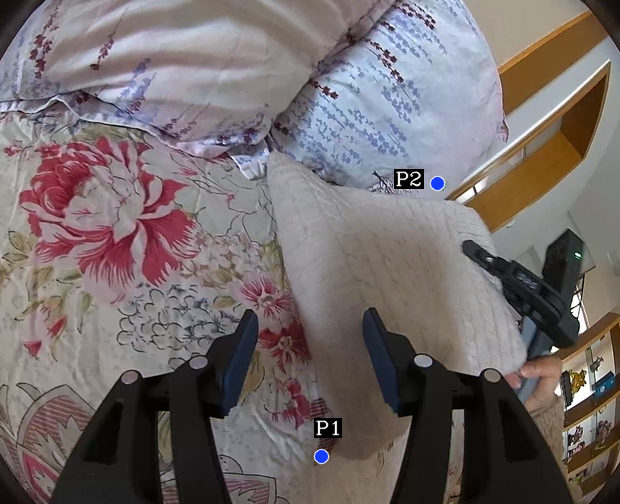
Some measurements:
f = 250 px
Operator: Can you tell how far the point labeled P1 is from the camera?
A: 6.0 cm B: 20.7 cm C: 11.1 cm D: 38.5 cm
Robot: C: 11.1 cm
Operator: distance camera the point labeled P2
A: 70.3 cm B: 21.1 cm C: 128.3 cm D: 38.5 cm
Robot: D: 38.5 cm
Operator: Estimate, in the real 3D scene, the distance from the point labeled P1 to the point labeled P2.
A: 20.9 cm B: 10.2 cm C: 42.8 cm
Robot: C: 42.8 cm
